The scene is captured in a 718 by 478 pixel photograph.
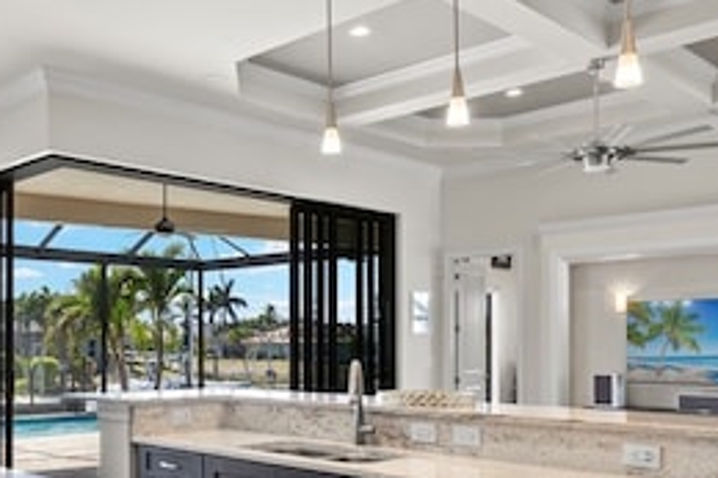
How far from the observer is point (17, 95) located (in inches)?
229

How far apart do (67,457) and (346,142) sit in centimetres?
423

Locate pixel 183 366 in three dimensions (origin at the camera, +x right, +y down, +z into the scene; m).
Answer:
(-2.42, 1.75, 11.49)

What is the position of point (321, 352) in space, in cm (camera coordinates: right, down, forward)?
(-37, 108, 804)

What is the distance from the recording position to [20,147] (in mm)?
5795

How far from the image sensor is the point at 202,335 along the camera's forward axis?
457 inches

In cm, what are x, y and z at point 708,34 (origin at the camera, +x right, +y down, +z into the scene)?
(201, -116, 569)

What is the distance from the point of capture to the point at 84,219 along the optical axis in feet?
31.4

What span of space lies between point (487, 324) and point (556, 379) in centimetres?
145

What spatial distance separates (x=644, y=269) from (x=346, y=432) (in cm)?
584

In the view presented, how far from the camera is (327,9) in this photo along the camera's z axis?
4848 mm

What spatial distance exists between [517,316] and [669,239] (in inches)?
66.9

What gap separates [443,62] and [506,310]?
15.8ft

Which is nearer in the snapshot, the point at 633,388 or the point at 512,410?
the point at 512,410

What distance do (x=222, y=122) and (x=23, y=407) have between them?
5811 mm

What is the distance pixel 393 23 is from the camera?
19.0ft

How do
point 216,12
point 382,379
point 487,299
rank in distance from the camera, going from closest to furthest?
point 216,12, point 382,379, point 487,299

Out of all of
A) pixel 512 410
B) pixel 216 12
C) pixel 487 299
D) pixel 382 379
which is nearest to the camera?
pixel 512 410

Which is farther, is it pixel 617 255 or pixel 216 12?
pixel 617 255

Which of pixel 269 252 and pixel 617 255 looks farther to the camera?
pixel 269 252

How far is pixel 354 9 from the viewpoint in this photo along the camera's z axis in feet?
16.0

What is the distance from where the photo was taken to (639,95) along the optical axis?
7.01 meters

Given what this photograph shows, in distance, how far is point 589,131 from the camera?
8.21 meters
